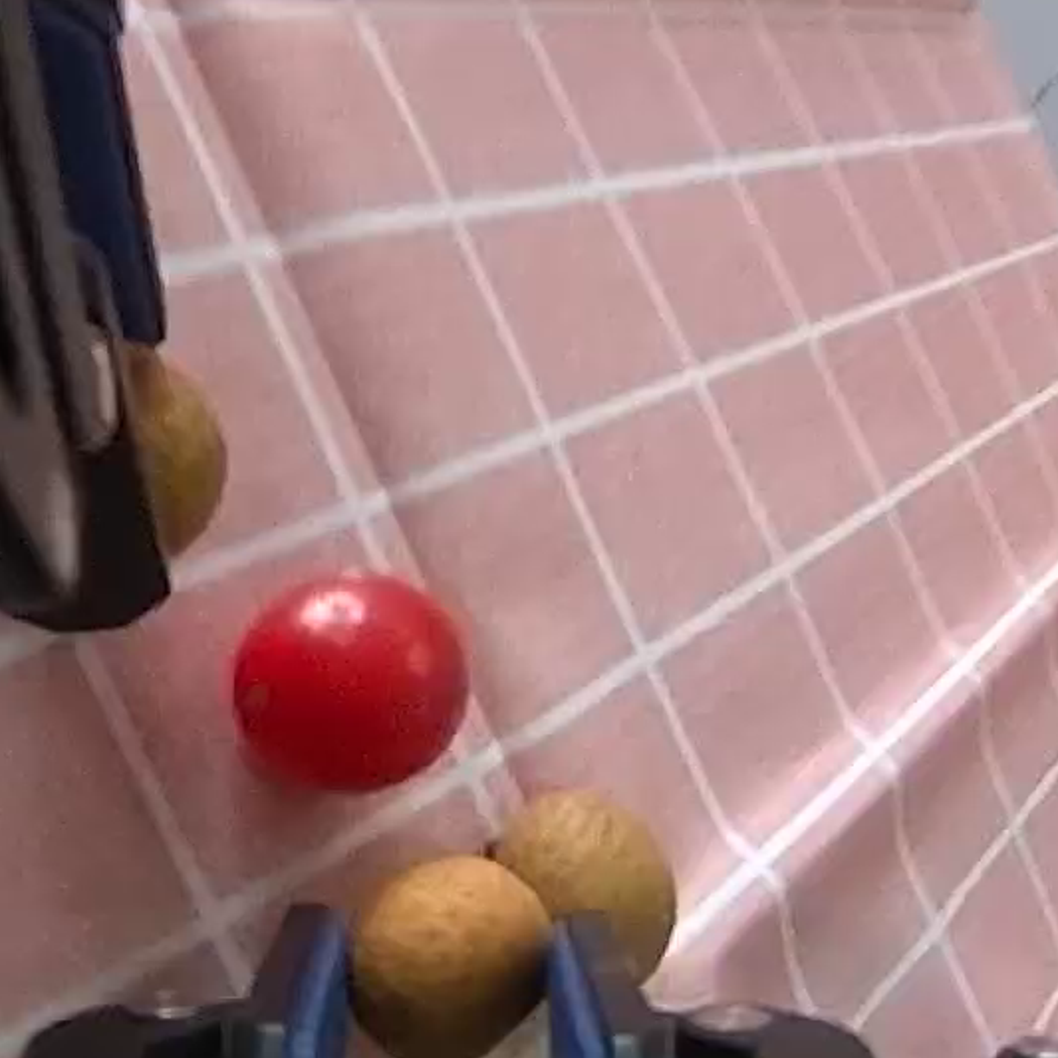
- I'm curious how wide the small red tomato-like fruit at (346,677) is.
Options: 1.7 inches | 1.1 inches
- 1.1 inches
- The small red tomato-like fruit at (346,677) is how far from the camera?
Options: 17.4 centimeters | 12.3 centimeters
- 17.4 centimeters
